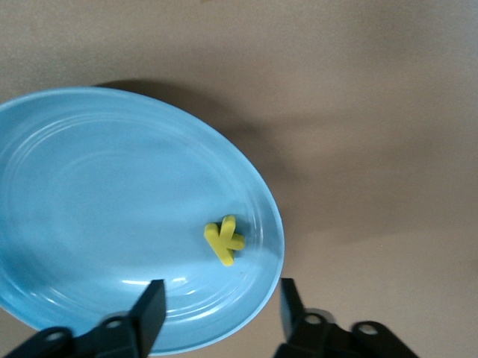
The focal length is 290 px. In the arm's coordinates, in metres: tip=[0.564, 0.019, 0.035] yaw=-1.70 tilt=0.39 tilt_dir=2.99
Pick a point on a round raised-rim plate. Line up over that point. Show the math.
Round raised-rim plate: pixel (115, 179)
Going straight down, the gripper lands at: (226, 252)
Gap right in the picture ≈ -0.065 m
Gap up in the picture ≈ 0.052 m
Picture right, in the arm's axes = (cos(yaw), sin(yaw)) = (cos(-1.70), sin(-1.70)) = (-0.129, -0.992)
Picture up, in the arm's axes = (-sin(yaw), cos(yaw)) = (0.992, -0.129)
Move = gap right × picture right + gap up × picture up = -0.065 × (-0.129, -0.992) + 0.052 × (0.992, -0.129) = (0.060, 0.058) m
New position = tip + move = (0.564, 0.019) + (0.060, 0.058) = (0.624, 0.077) m
Length of the move = √(0.060² + 0.058²) = 0.083 m
Lined up to begin with (within 0.02 m)? 0.083 ≥ 0.02, so no
